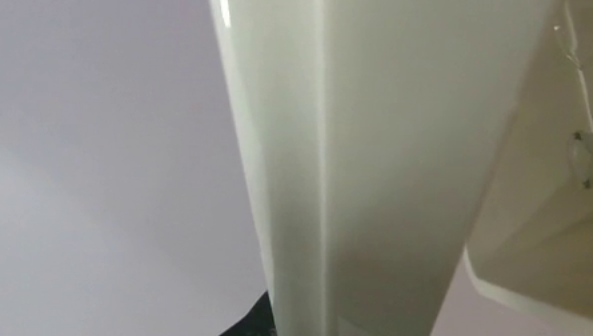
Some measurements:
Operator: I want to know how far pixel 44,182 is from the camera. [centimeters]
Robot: 57.9
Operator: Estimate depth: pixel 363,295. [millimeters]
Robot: 67
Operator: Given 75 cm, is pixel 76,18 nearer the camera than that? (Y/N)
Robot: Y
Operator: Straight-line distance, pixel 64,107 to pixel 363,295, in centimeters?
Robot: 57.4
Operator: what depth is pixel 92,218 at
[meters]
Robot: 0.570
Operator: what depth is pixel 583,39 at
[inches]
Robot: 15.4
